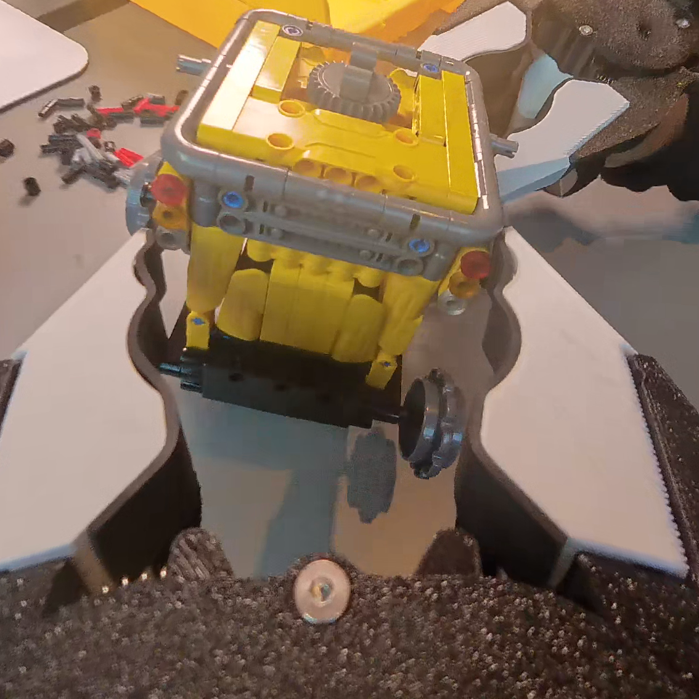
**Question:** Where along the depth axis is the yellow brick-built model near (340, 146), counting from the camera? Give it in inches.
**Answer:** 4.7 in

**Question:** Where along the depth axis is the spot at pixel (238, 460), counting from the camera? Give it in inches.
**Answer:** 8.7 in

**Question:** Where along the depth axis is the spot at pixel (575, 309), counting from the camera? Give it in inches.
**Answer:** 4.0 in

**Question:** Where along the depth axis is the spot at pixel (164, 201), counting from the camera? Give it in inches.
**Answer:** 4.5 in

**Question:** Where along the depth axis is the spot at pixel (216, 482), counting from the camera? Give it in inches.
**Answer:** 8.5 in

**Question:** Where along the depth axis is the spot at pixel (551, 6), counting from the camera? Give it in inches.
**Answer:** 8.0 in

